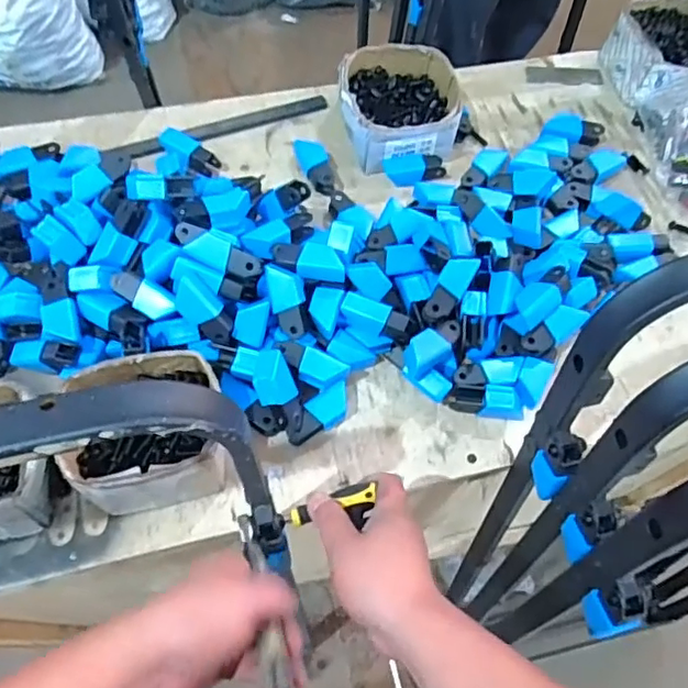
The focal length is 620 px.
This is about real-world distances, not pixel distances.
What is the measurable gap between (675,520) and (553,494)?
18.0cm

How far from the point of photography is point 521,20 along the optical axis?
1.79 metres

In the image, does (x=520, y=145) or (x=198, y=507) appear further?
(x=520, y=145)

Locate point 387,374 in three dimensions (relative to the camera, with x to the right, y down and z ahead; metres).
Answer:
(0.051, 0.036, 0.733)

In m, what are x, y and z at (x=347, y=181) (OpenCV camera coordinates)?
(0.005, -0.229, 0.874)

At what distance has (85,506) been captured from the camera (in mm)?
643

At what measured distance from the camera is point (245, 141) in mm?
898

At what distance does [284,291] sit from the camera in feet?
2.26

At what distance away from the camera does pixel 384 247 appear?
2.474ft

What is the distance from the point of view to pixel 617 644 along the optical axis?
1.26 metres

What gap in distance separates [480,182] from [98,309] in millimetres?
533

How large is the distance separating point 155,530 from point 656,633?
1121 millimetres

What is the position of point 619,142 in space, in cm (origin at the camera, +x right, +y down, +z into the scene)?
(43.1, -31.6, 97.1)

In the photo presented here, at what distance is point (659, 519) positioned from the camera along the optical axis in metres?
0.43

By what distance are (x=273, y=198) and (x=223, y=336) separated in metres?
0.20

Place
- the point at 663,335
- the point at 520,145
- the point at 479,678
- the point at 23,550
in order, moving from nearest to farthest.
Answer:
the point at 479,678
the point at 23,550
the point at 663,335
the point at 520,145

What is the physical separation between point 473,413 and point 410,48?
559 millimetres

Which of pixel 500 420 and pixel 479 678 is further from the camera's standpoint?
pixel 500 420

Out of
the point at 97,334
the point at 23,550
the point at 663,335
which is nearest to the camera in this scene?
the point at 23,550

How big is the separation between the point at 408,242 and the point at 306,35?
203.3 cm

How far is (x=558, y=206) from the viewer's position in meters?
0.86

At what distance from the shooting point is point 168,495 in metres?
0.62

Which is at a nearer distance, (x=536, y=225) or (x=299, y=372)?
(x=299, y=372)
